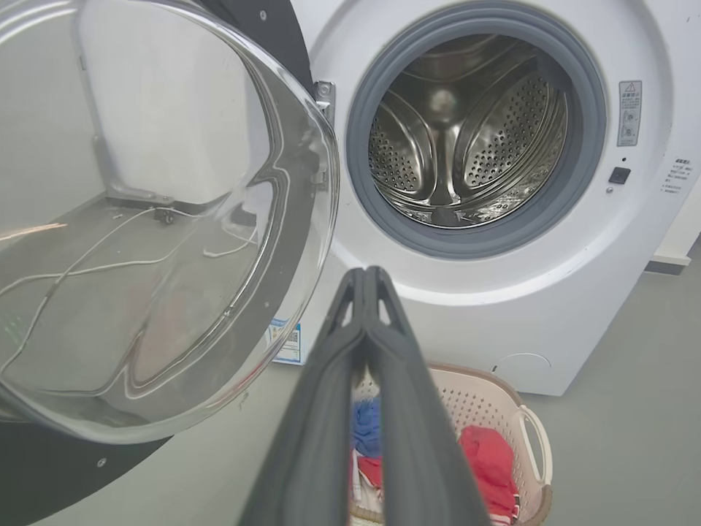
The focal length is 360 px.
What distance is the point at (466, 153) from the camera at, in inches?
Roughly 33.3in from the viewpoint.
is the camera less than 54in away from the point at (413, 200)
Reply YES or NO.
YES
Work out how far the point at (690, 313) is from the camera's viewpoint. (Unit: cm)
Close to 96.1cm.
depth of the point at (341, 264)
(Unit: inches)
The camera is 22.4in from the point at (341, 264).
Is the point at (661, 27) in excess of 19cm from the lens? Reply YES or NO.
YES
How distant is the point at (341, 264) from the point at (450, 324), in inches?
My estimate is 8.6in.
